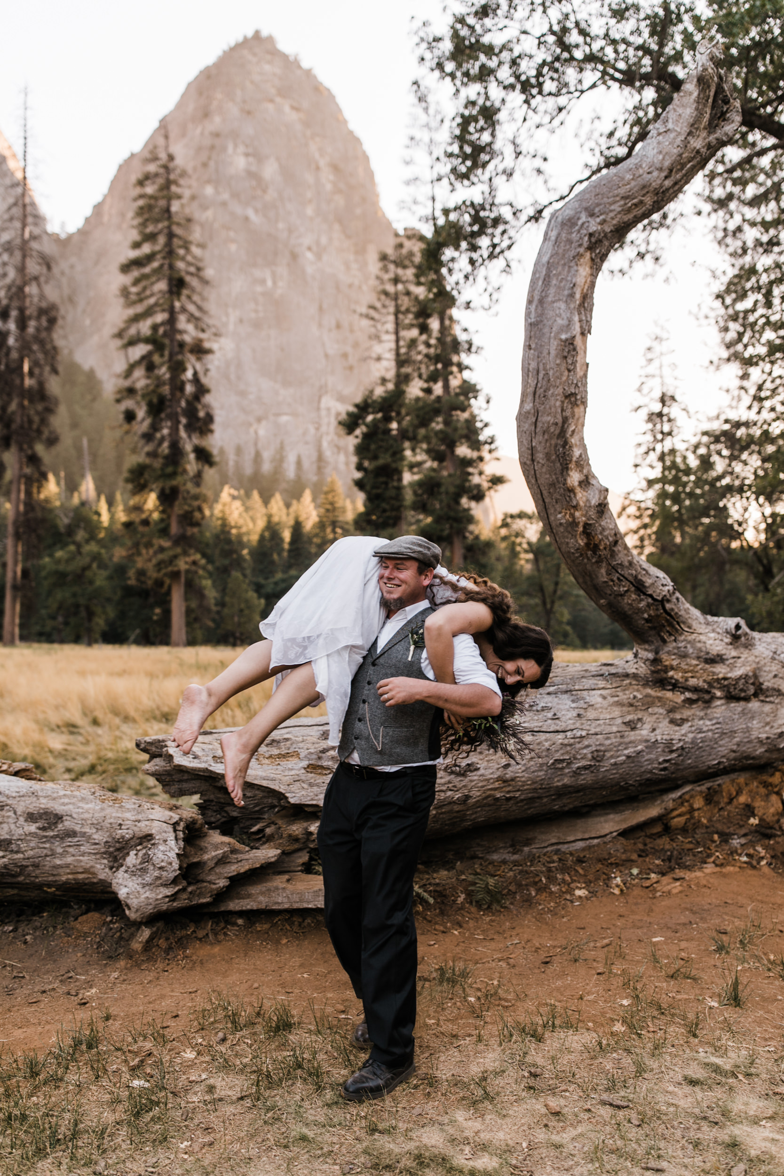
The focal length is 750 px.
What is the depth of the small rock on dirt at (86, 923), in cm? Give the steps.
Opposite edges: (71, 927), (106, 918)
Physical size ~ 22.6 cm
Size in pixels = sqrt((106 - 71)**2 + (927 - 918)**2) = 36 px
Depth = focal length * physical size / size in pixels = 750 * 22.6 / 36 = 470.8 cm
